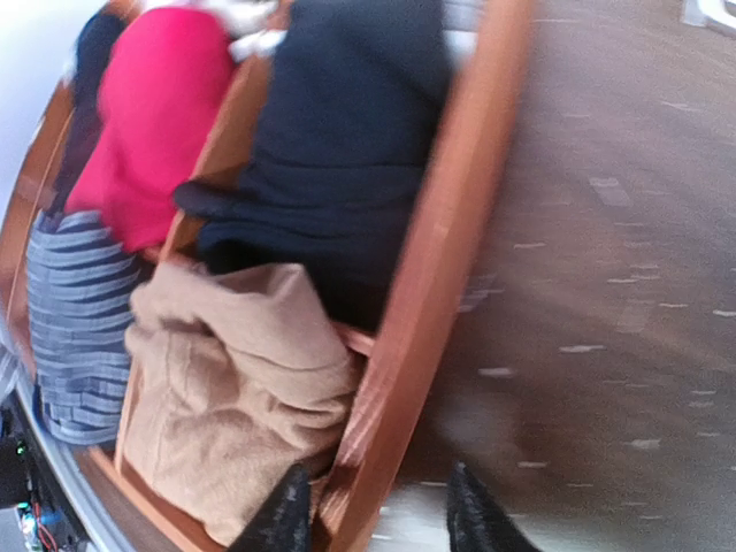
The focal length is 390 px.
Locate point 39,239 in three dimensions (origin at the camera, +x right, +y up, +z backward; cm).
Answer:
(-13.0, 1.3, -11.3)

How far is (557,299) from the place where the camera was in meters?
0.119

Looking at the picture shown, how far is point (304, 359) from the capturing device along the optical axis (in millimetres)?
81

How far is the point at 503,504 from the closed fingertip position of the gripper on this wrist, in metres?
0.052

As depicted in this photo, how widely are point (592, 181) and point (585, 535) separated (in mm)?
124

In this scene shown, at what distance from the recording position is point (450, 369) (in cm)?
12.8

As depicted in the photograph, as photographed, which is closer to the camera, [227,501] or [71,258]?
[227,501]

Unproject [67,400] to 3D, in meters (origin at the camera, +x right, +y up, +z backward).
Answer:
(-0.121, -0.050, -0.116)

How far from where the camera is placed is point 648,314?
107 millimetres

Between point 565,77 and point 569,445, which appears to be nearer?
point 569,445

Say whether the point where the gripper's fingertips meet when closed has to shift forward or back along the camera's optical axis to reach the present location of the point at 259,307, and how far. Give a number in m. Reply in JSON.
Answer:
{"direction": "back", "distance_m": 0.017}

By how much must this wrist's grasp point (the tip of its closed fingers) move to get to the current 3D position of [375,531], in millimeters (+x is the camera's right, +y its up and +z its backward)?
(-1, -42, -33)

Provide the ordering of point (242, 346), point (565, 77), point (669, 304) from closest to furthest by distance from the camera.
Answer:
point (242, 346), point (669, 304), point (565, 77)

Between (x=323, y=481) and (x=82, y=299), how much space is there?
10.9 cm

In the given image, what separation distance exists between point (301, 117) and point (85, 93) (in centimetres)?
15.3

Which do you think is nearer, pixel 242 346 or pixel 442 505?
pixel 242 346

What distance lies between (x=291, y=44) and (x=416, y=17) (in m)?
0.033

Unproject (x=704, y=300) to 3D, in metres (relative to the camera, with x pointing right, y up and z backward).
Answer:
(0.112, -0.009, -0.099)

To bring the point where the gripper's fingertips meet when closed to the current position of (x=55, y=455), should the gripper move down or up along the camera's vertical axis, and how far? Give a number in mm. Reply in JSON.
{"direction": "down", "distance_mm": 88}

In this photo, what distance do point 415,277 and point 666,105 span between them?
5.02 inches

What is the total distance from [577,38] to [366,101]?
0.372ft

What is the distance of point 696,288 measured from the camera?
101 millimetres

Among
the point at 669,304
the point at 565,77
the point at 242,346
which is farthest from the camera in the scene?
the point at 565,77

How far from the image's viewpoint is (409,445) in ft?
0.419

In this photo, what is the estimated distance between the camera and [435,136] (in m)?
0.092

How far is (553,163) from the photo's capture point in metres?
0.127

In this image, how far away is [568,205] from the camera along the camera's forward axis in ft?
0.402
